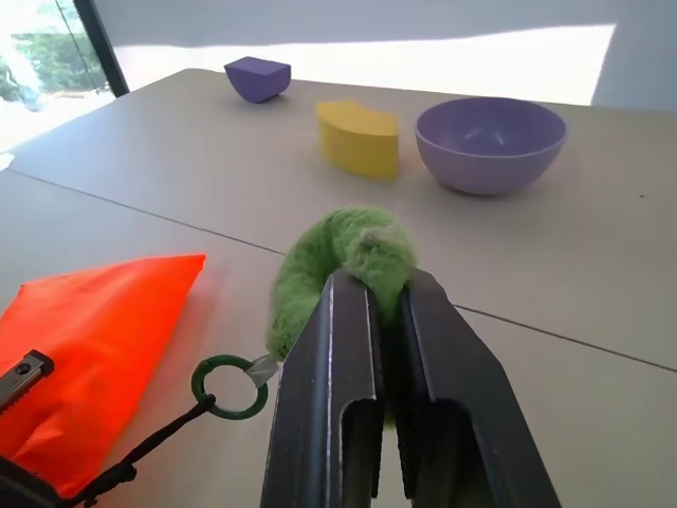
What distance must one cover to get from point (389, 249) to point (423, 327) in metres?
0.017

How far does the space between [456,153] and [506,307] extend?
0.142 metres

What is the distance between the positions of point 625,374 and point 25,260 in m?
0.485

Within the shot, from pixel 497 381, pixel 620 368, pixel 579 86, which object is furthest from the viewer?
pixel 579 86

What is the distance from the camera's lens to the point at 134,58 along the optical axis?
1021 millimetres

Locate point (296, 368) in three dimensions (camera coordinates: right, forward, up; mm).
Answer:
(-6, 63, -17)

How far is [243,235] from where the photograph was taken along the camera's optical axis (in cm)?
37.9

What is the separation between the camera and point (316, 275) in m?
0.113

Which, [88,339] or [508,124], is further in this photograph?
[508,124]

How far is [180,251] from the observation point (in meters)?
0.373

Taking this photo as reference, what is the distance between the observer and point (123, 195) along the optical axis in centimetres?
46.8

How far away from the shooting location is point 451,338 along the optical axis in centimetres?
6.6

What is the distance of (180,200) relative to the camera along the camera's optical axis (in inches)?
17.45

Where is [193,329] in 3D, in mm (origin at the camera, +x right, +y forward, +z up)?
(-100, 296, -54)

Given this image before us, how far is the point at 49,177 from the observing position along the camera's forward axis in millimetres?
530

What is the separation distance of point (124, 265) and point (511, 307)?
277 mm

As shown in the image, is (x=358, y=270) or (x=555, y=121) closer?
(x=358, y=270)

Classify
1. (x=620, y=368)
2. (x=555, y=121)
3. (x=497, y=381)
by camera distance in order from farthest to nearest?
(x=555, y=121), (x=620, y=368), (x=497, y=381)

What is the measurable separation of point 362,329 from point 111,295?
0.856 ft

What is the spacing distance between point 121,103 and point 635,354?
31.44 inches

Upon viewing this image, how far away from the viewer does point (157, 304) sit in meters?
0.285

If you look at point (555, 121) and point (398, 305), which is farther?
point (555, 121)

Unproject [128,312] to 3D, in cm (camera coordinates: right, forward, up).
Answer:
(-13.2, 26.9, -3.8)
